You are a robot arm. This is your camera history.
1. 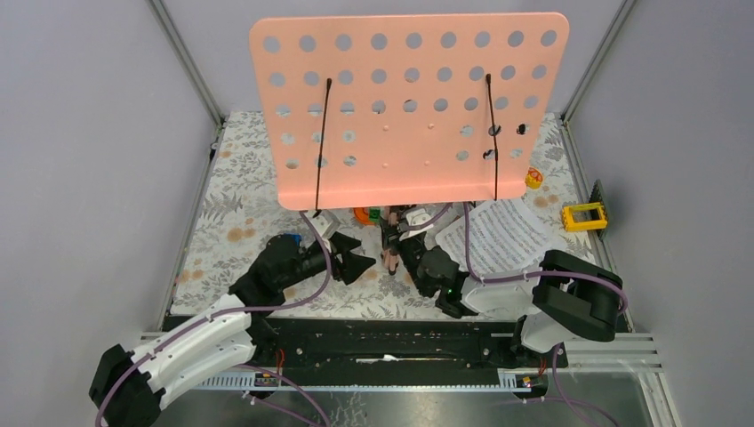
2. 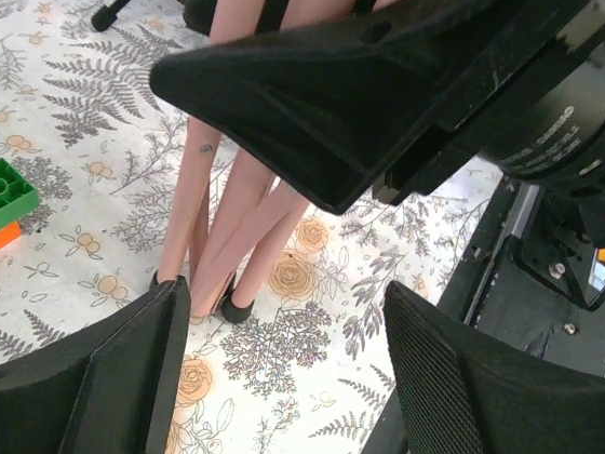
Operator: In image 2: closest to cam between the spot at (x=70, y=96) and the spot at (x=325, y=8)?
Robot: The spot at (x=325, y=8)
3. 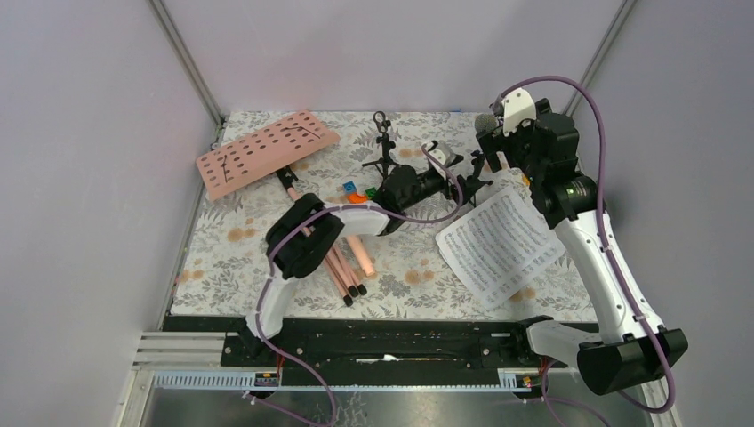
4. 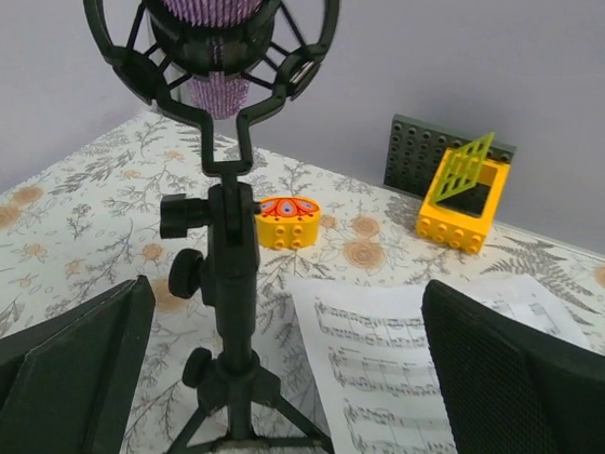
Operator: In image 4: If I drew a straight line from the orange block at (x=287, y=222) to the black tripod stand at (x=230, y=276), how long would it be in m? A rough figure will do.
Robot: Around 0.24 meters
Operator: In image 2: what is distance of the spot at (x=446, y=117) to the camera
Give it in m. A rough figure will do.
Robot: Around 0.13 meters
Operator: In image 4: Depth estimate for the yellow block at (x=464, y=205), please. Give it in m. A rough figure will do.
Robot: Around 0.48 meters
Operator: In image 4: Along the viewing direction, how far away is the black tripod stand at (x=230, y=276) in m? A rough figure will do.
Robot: Around 0.18 meters
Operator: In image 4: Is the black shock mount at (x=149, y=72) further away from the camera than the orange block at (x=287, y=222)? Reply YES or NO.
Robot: NO
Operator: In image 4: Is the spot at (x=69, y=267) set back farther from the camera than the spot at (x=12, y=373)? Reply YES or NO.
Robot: YES
